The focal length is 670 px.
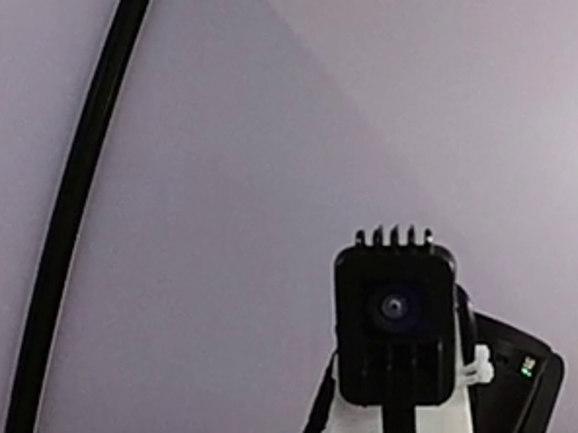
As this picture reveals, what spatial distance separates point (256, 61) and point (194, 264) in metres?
0.267

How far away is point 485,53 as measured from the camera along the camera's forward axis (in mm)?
746

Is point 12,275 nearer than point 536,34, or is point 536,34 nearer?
point 536,34

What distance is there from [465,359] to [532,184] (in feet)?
1.622

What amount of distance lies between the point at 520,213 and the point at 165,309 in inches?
17.60

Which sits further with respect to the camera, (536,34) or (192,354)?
(192,354)

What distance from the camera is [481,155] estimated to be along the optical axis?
73.7cm

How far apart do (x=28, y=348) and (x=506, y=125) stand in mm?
686

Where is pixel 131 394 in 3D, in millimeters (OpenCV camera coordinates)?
(-206, 233, 840)

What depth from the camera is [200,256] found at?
0.830m

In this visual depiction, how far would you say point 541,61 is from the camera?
0.725m

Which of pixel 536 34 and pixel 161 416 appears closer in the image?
pixel 536 34

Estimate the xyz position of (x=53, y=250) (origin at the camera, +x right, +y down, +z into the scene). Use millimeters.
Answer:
(-320, 50, 877)

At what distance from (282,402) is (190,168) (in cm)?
31.1

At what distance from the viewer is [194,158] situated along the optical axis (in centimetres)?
84.7

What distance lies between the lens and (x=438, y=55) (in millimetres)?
763

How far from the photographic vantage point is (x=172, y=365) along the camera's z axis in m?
0.826

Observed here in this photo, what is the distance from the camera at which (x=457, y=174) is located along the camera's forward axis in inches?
29.24

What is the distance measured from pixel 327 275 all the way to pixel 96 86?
40.7cm

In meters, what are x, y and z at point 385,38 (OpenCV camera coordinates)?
(0.116, -0.216, 0.786)

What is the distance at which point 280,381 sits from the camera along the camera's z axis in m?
0.781
